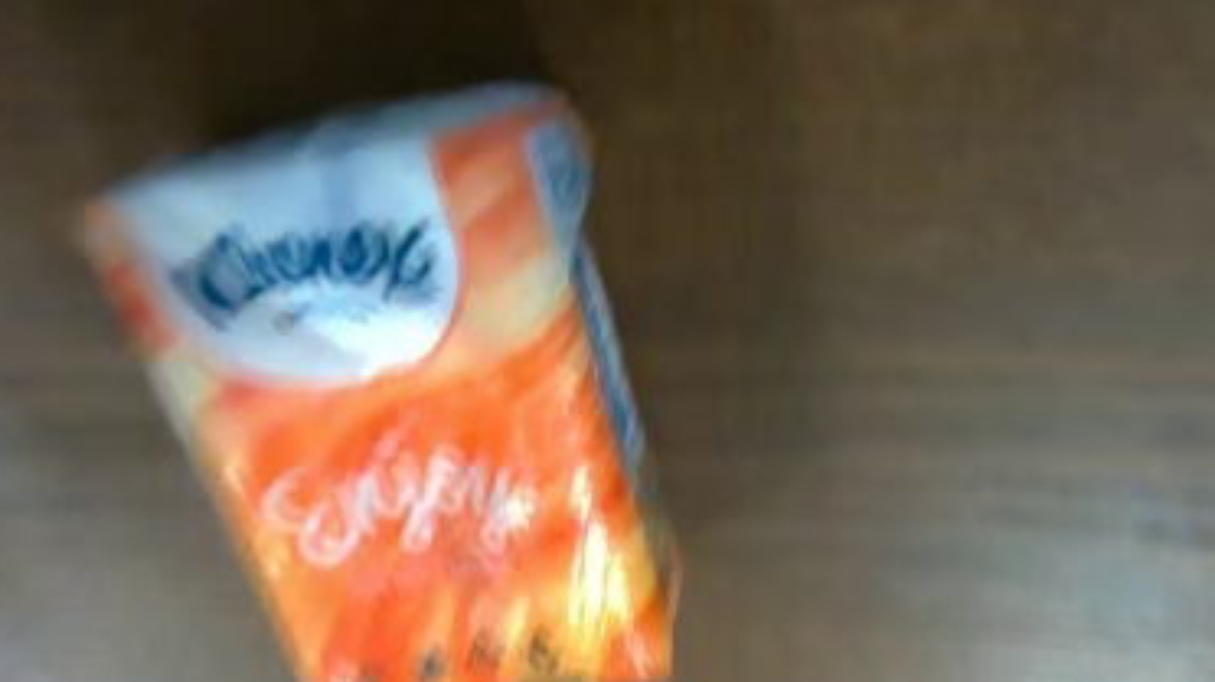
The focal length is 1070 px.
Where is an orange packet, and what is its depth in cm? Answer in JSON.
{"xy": [344, 265], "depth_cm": 11.2}
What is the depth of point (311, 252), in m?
0.112
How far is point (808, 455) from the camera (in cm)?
15.6
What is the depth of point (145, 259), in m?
0.113
